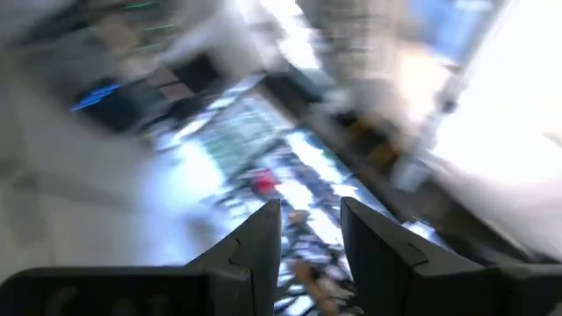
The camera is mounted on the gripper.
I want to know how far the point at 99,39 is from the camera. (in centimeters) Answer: Its depth is about 244.6 cm.
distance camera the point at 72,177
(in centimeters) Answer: 186.3 cm.
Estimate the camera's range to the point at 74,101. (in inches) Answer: The camera is 96.4 in from the point at 74,101.
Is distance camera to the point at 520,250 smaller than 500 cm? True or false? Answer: true
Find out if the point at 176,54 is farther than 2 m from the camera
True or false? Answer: true
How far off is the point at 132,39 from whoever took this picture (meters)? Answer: I'd estimate 2.707 m.
